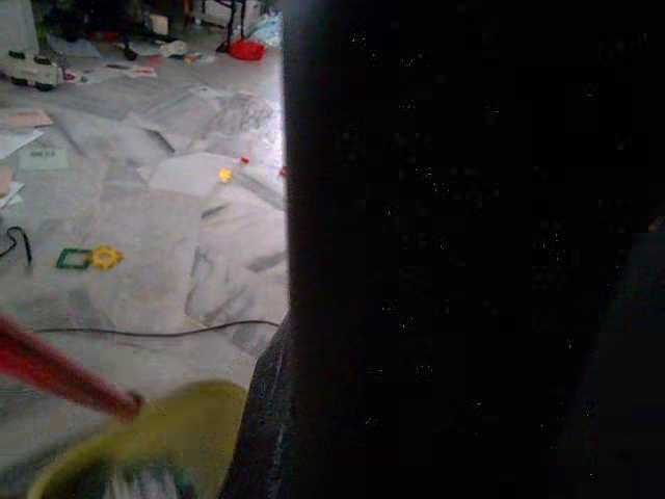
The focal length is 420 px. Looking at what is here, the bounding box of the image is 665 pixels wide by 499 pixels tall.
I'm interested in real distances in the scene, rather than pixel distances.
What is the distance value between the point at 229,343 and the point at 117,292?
1.002ft

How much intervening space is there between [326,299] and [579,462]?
69mm

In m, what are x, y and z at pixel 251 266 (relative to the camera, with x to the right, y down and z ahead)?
(-0.217, 0.056, 1.181)

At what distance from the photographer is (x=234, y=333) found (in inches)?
39.42

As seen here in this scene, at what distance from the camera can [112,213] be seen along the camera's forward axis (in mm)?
1239

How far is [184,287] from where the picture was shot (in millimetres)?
1079

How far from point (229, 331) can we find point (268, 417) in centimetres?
97.0

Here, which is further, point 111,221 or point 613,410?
point 111,221

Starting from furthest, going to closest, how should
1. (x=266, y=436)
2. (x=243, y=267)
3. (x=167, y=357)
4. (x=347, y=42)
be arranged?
(x=243, y=267)
(x=167, y=357)
(x=266, y=436)
(x=347, y=42)

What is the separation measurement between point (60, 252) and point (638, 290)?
1.255 metres

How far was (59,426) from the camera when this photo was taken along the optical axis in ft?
2.585

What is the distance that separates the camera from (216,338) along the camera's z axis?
98.0 cm

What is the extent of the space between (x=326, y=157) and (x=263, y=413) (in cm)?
5.1

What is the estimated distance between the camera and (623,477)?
3.26 inches

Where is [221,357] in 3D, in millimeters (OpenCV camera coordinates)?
(-241, 246, 946)

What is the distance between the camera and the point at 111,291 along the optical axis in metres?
1.025

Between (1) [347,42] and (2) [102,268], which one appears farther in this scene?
(2) [102,268]

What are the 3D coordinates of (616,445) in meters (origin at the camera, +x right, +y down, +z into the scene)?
(0.056, 0.039, 0.083)

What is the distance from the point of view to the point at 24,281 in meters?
1.000

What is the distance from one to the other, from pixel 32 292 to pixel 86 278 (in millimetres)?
111

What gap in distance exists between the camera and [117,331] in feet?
3.106

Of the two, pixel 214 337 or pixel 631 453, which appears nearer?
pixel 631 453

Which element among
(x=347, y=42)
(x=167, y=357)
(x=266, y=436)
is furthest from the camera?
(x=167, y=357)
